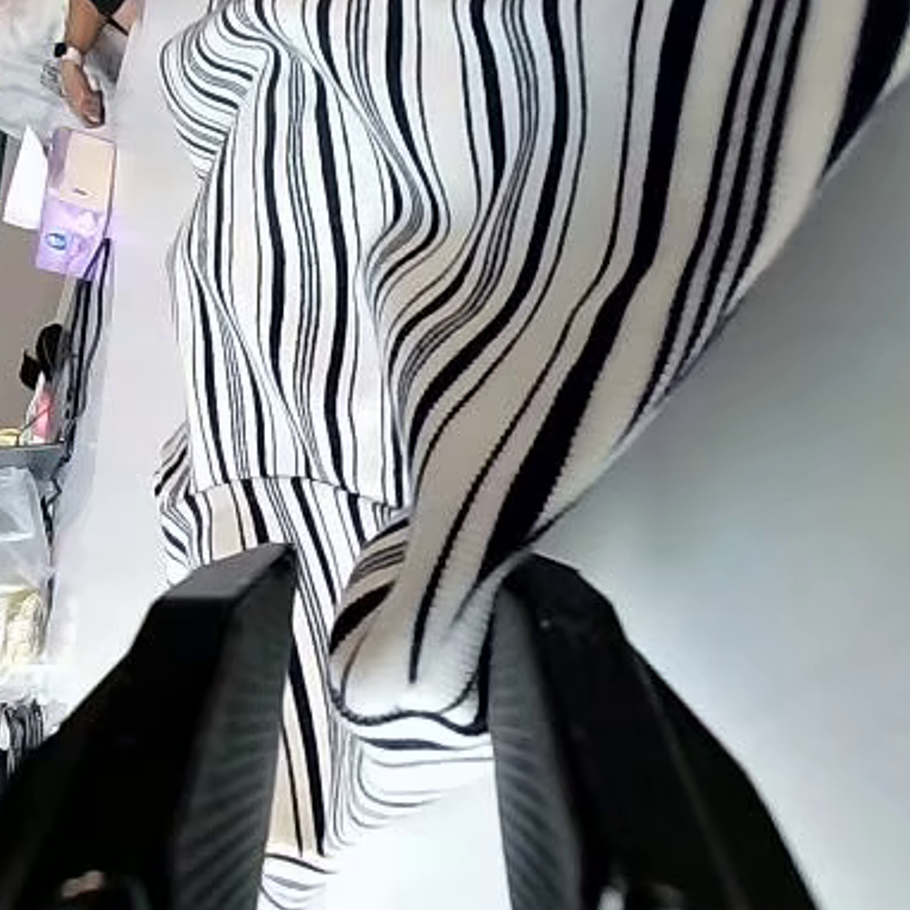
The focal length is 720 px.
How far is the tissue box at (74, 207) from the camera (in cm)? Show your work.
Actual size ≈ 14.9 cm
Edges: (66, 275), (84, 135)
Size in the image = sqrt((84 - 66)^2 + (275 - 135)^2) = 141 px
Depth = focal length * actual size / size in the image = 720 * 14.9 / 141 = 76.1 cm
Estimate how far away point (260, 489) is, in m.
0.21
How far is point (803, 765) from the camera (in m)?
0.09
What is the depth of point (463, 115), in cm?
14.4
